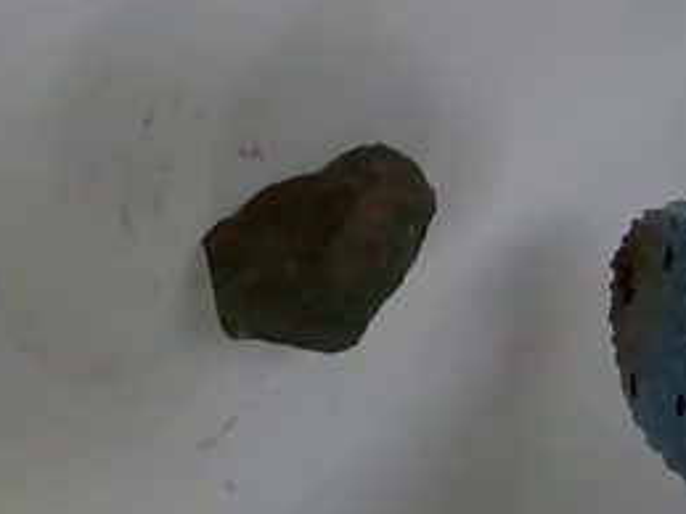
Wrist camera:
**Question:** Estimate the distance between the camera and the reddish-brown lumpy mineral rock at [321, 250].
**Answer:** 11.8 cm

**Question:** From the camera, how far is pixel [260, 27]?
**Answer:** 12.4 cm

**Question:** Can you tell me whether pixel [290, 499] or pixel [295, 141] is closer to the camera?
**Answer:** Pixel [295, 141]

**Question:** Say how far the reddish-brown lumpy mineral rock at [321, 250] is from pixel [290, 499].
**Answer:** 4.9 cm

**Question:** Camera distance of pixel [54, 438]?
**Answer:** 14.1 cm

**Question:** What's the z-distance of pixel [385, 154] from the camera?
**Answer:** 12.5 cm

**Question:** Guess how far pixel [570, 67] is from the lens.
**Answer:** 13.2 cm

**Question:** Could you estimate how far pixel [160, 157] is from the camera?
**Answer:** 12.8 cm

